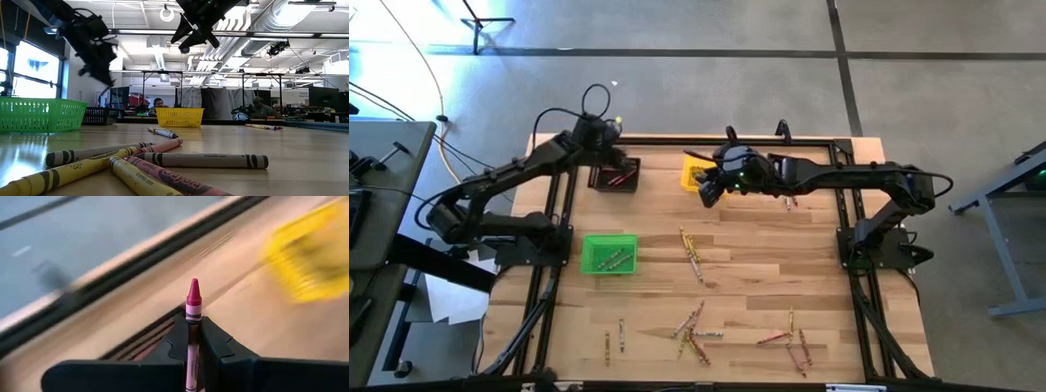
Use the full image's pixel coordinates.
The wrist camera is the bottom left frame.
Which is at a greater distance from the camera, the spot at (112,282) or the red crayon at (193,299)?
the spot at (112,282)
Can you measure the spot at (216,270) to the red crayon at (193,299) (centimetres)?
18.7 centimetres
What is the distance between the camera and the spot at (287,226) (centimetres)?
23.9 centimetres
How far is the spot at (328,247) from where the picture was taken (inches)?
11.4 inches
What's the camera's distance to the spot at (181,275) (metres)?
0.263 metres
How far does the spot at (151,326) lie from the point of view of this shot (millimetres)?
233 millimetres
